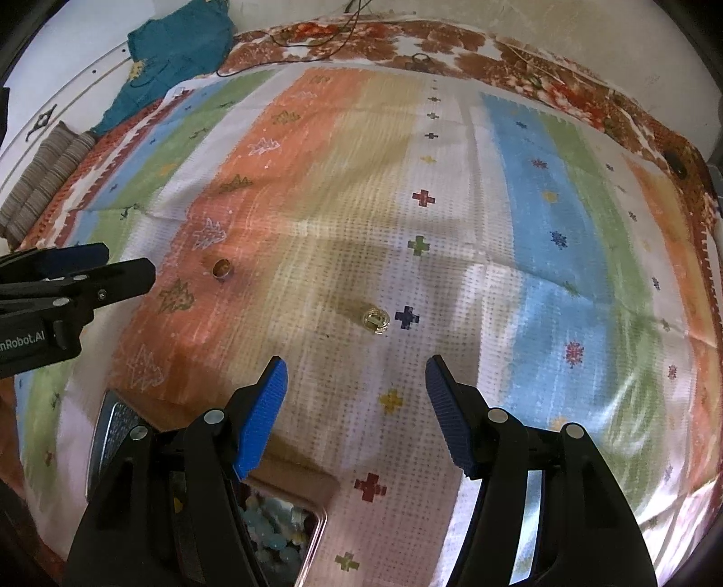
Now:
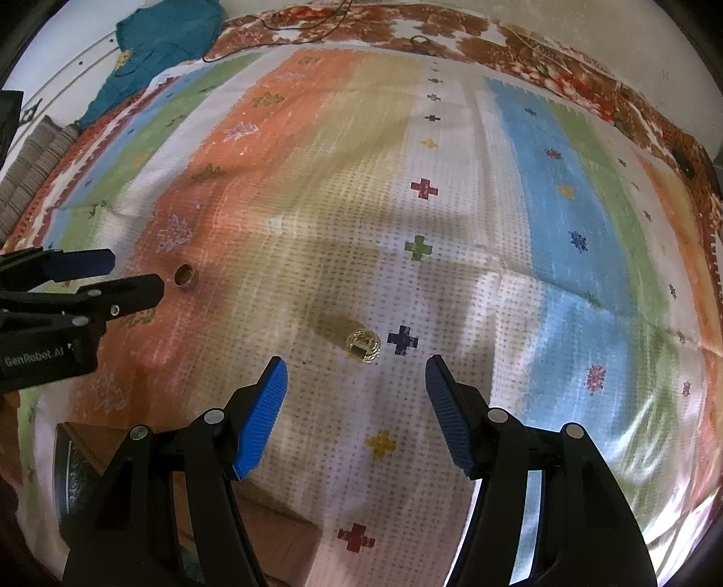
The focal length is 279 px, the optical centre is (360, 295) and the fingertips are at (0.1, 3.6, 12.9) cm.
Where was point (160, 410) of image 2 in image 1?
[197, 382]
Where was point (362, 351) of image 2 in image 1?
[375, 325]
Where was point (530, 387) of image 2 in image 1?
[514, 358]
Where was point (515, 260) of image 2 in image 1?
[499, 255]
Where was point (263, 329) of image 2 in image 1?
[293, 310]
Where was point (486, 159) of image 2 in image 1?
[477, 170]
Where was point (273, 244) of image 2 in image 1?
[300, 243]
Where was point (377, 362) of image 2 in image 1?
[386, 335]
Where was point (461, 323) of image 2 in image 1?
[453, 304]
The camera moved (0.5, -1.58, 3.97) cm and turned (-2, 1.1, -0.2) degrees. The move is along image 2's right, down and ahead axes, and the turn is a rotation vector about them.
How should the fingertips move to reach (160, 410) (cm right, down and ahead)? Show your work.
Same point in image 1: (197, 382)
Lens distortion: too large to triangulate
Estimated depth ≈ 13.2 cm
Right of the camera ≈ -12.8 cm
Down from the camera ≈ 7.3 cm
Offset = (right, down, depth) - fingertips = (-12.8, 7.3, 13.2) - (0.1, 3.6, 12.9) = (-12.9, 3.7, 0.3) cm
If I closed now, would that point be between the fingertips? no
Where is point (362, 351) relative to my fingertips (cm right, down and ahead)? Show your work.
Same point in image 1: (375, 325)
Lens distortion: small
With the camera's turn undone = (375, 325) rotated by (2, -1.1, 0.2) degrees = (370, 315)
Shift in y = 315 - 351 = -36 px
Pixels from centre = 315 - 295 = 20 px
Depth = (focal length × move down - pixels from centre × move ahead) / shift = (279 × (-1.58) - 20 × 3.97) / (-36) = (-440.82 - 79.4) / (-36) = -520.22 / (-36) = 14.5 cm
Right of the camera = (x - centre x) × depth / focal length = (362 - 360) × 14.5 / 279 = 0.1 cm
Down from the camera = (y - centre y) × depth / focal length = (351 - 295) × 14.5 / 279 = 2.9 cm
Offset = (right, down, depth) - fingertips = (0.1, 2.9, 14.5) - (0.1, 3.6, 12.9) = (0.0, -0.7, 1.6) cm
If I closed now, would that point be between the fingertips? no
